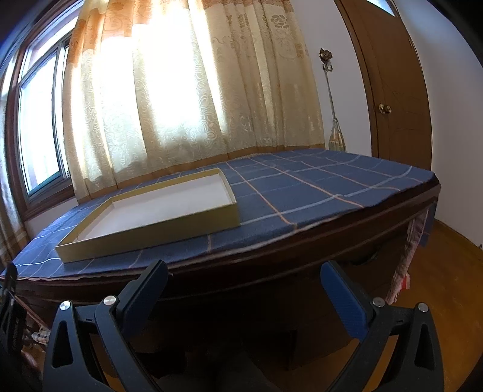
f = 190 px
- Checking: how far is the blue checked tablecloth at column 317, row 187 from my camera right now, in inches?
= 11.7
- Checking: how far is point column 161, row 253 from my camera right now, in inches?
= 7.6
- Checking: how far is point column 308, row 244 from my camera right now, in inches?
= 7.4
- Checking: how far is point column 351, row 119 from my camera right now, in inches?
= 28.9
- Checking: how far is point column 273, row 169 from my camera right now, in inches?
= 18.6
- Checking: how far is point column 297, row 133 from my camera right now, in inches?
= 27.8
